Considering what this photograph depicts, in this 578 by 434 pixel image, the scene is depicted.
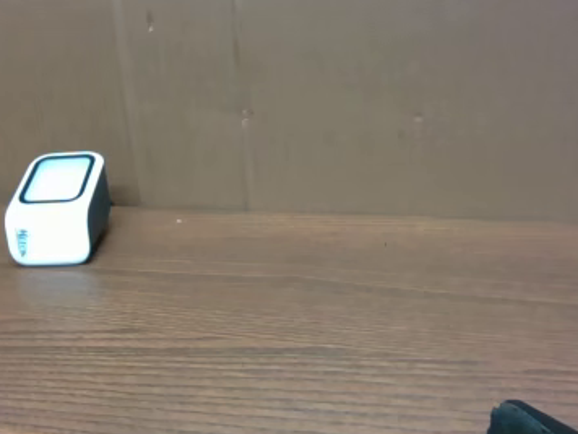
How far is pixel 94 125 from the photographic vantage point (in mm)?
655

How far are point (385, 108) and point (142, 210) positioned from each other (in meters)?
0.33

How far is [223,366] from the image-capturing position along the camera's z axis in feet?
1.27

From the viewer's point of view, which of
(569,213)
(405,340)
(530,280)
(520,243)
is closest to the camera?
(405,340)

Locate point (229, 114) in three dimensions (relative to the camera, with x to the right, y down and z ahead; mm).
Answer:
(-71, -119, 616)

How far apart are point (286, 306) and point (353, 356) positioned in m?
0.09

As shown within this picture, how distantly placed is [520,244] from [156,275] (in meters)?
0.37

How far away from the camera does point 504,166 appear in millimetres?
587

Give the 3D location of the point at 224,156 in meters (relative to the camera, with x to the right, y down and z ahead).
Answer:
(-0.079, -0.073, 0.640)

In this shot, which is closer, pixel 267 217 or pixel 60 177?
pixel 60 177

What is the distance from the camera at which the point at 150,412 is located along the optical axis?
0.35 metres

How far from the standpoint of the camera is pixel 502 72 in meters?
0.55

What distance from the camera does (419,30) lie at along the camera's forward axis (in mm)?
545

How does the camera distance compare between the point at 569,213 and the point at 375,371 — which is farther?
the point at 569,213

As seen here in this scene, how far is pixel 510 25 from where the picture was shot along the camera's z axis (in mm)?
529

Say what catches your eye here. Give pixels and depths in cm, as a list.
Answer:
- scanner (60, 208): 52.1 cm

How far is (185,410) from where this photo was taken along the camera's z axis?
0.35 metres

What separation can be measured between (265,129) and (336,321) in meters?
0.27
